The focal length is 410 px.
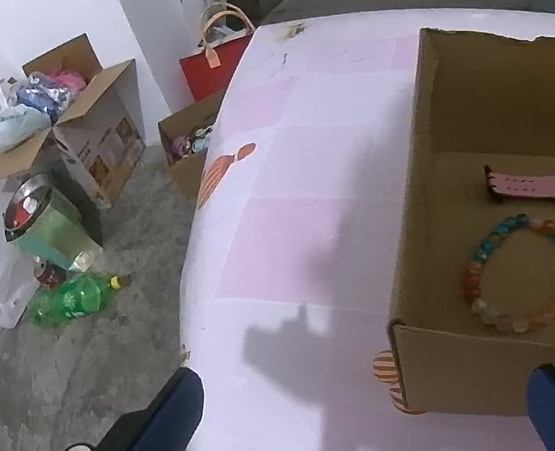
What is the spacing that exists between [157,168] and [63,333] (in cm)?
62.9

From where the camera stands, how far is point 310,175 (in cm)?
33.2

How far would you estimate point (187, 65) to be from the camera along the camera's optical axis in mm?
1356

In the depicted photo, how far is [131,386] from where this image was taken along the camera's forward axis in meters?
0.86

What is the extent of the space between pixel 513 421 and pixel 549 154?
0.22 m

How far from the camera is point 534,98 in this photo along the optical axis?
0.25 meters

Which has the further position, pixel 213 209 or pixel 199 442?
pixel 213 209

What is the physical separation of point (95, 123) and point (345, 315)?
119.4 cm

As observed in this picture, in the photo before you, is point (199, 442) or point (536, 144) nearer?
point (199, 442)

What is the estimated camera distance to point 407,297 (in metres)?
0.13

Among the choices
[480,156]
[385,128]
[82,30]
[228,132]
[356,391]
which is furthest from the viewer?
[82,30]

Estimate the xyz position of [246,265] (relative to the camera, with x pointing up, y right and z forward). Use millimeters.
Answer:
(-29, -22, 294)

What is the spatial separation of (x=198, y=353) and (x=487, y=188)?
23.4cm

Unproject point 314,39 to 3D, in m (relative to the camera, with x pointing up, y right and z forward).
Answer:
(0.251, 0.039, 0.510)

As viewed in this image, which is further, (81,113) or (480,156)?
(81,113)

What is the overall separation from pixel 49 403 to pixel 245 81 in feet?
3.18

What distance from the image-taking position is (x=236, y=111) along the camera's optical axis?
1.435ft

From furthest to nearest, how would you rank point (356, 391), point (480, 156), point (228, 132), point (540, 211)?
point (228, 132) > point (480, 156) > point (540, 211) > point (356, 391)

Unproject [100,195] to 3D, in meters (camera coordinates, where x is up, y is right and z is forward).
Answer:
(0.107, -0.593, 1.266)

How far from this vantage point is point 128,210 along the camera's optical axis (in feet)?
4.18

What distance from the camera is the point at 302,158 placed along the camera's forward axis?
35.0 centimetres

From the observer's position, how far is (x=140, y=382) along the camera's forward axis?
861 millimetres

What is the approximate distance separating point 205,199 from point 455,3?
188.1 cm
